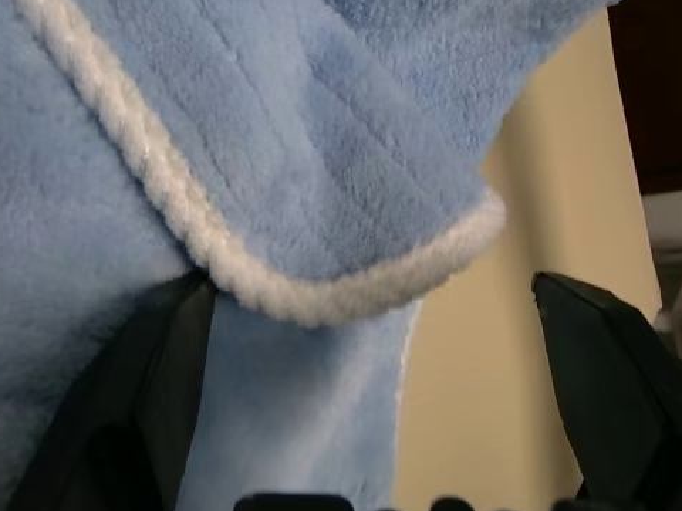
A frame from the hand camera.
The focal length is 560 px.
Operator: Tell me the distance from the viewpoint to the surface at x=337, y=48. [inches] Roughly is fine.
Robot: The camera is 5 in from the surface at x=337, y=48.
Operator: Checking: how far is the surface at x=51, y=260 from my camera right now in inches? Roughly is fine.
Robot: 4 in or so.
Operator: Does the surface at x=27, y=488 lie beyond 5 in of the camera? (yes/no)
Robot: no
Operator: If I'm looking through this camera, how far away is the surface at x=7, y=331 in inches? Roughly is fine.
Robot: Close to 4 in.
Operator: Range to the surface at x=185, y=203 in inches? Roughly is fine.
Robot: About 5 in.
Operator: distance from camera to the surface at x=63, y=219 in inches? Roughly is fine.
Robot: It's roughly 4 in from the lens.
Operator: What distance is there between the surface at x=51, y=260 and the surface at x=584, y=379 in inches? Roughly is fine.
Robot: Around 4 in.
